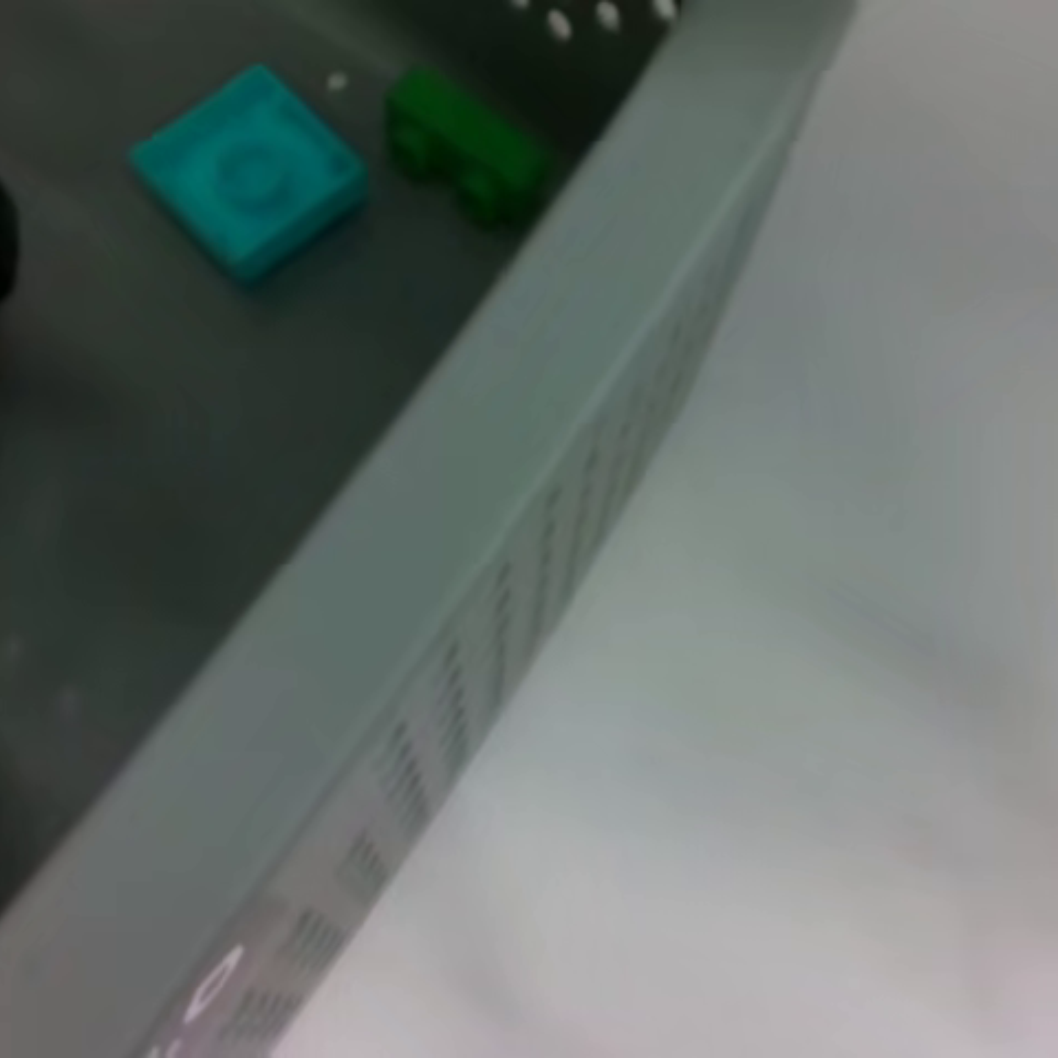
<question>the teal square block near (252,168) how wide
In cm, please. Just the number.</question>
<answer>3.4</answer>
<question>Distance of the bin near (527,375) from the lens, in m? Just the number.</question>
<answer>0.085</answer>
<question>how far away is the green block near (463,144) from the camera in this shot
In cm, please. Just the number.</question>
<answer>25.3</answer>
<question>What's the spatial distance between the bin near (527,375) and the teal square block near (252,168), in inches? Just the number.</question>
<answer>7.4</answer>
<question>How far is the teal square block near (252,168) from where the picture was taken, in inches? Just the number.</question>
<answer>10.1</answer>
